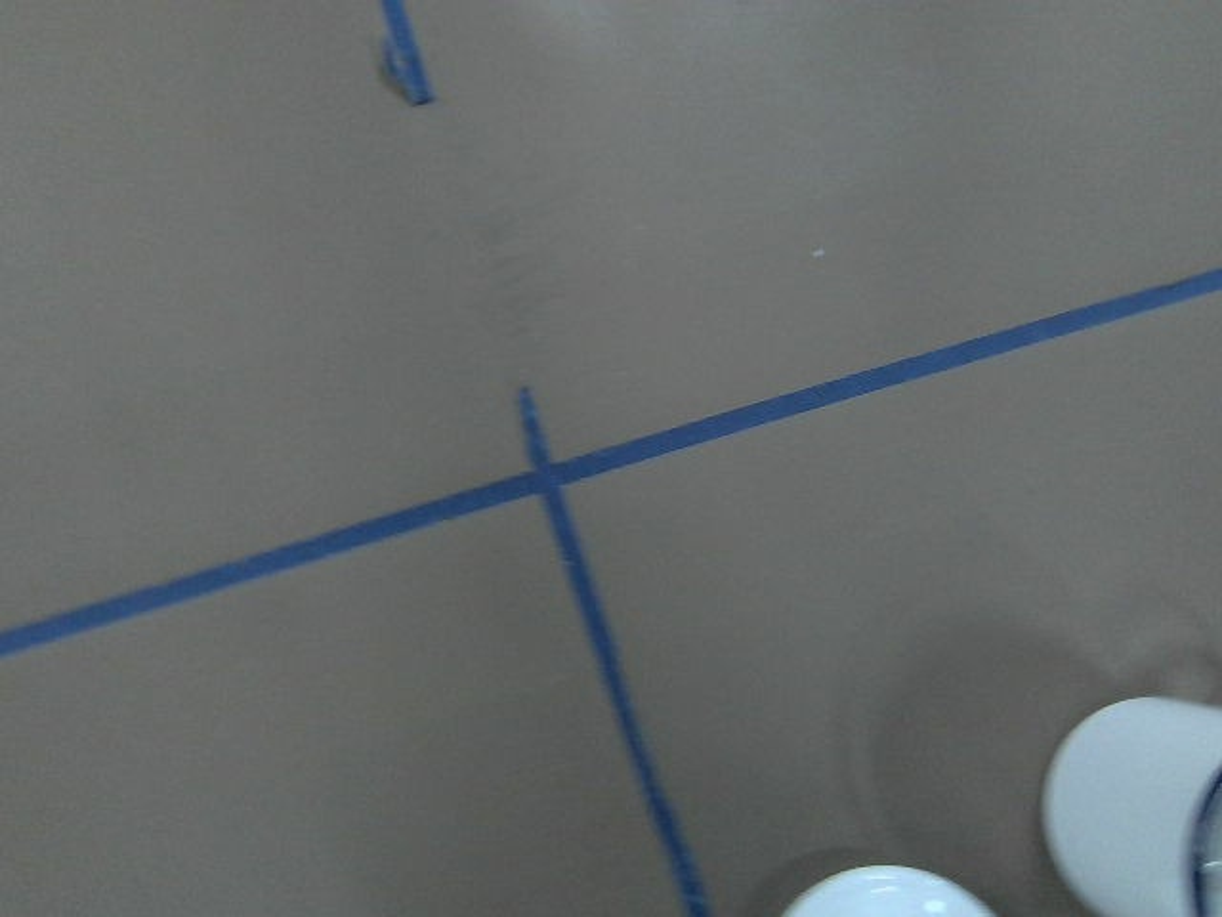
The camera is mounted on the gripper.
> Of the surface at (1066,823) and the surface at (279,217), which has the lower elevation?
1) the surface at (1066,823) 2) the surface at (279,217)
2
